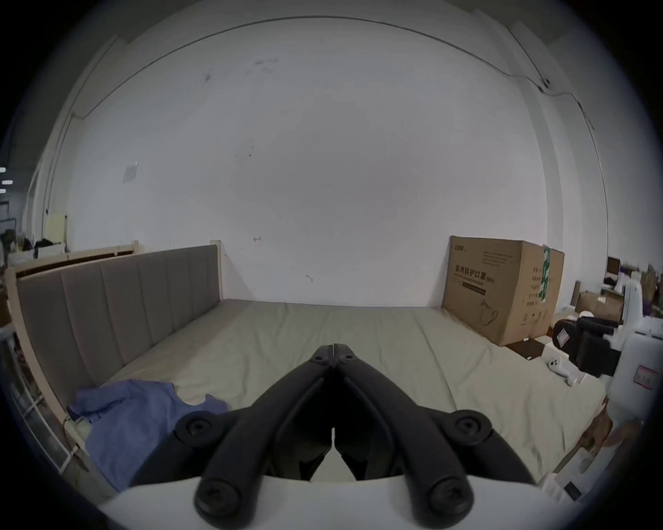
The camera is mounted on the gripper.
Query: Of the spot at (x=347, y=331) and the spot at (x=326, y=122), which has the smaller depth?
Result: The spot at (x=347, y=331).
Query: So how far away from us is the spot at (x=207, y=254) in this picture?
Result: Roughly 956 mm.
Query: please estimate depth for the spot at (x=276, y=362)
Result: Roughly 589 mm.
Query: I want to know how far the spot at (x=276, y=362) is from the spot at (x=439, y=107).
Result: Roughly 1863 mm.
Query: Check whether the distance from the camera to the spot at (x=439, y=107) is below 2000 mm. Answer yes or no.
Result: Yes.
Query: What's the distance from my viewpoint to the spot at (x=307, y=202)?
Result: Roughly 1114 mm.
Query: Checking: how far is the spot at (x=234, y=259) from my camera right now?
Result: Roughly 1150 mm.
